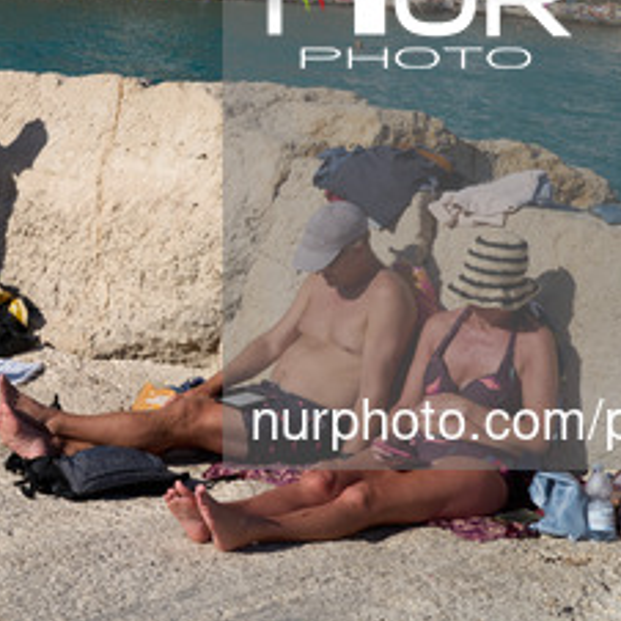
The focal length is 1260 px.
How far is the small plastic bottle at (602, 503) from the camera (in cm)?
381.2
